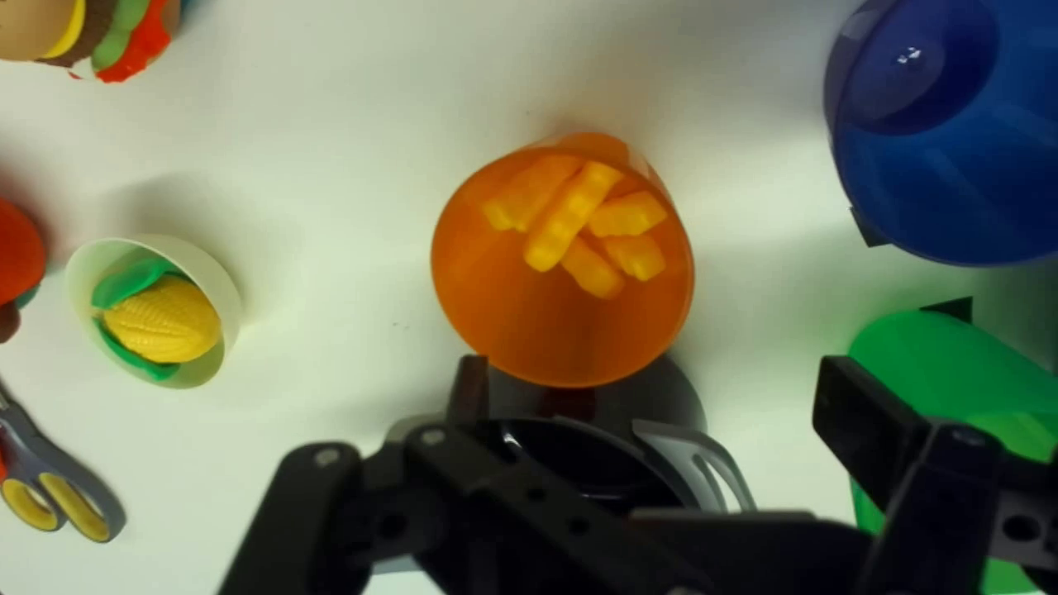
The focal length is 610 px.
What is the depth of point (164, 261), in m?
0.267
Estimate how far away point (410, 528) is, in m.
0.116
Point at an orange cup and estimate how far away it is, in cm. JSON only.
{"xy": [567, 340], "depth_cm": 21.4}
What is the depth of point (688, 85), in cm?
22.1
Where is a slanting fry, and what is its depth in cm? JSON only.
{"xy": [559, 224], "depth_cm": 21.1}
